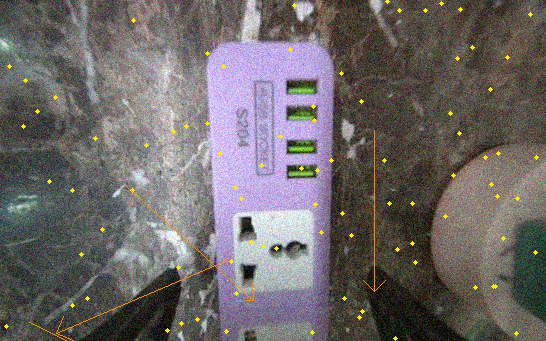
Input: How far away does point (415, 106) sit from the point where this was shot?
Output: ~10.9 cm.
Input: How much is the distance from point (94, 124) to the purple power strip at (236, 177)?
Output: ~8.5 cm.
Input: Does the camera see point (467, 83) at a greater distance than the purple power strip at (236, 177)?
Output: Yes.
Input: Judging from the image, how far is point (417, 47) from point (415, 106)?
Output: ~3.0 cm.
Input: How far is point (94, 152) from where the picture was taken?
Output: ~10.0 cm.
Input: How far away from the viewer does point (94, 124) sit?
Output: ~9.8 cm.
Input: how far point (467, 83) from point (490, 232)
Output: ~7.7 cm.
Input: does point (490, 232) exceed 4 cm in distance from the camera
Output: Yes.
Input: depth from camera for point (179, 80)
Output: ~9.8 cm.
